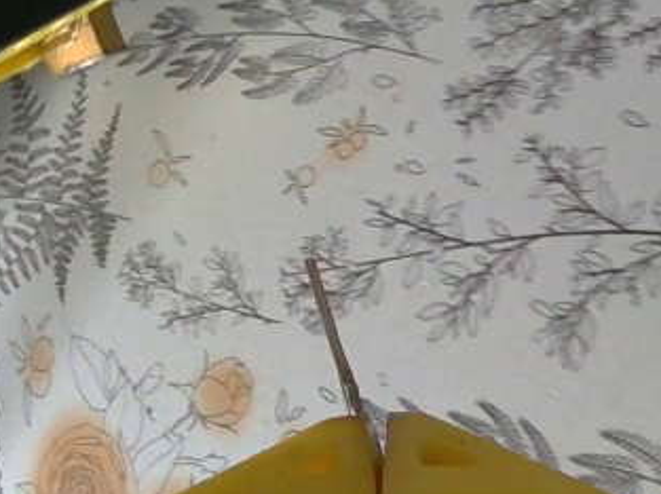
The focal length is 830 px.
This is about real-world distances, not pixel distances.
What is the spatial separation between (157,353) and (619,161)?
5.14 inches

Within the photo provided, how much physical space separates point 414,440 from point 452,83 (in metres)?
0.116

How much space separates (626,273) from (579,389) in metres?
0.024

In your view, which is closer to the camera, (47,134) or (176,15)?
(176,15)

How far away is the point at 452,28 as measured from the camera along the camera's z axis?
187 millimetres

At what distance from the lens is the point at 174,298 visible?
0.742 ft

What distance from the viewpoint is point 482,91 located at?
18.0 centimetres

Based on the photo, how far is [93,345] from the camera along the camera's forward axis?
24.2 cm

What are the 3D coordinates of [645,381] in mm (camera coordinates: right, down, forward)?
(58, 25, 154)

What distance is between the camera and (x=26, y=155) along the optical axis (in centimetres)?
27.4

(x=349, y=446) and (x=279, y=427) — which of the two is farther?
(x=279, y=427)

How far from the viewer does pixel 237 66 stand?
8.83 inches

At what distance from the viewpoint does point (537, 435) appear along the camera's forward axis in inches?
6.47

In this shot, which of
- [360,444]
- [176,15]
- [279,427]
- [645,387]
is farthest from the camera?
[176,15]

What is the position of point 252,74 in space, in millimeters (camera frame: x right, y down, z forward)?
(-21, -47, 221)

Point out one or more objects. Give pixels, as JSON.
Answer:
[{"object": "key", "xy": [332, 336]}]

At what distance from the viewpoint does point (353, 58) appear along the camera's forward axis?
202 millimetres

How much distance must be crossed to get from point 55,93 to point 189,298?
0.095m
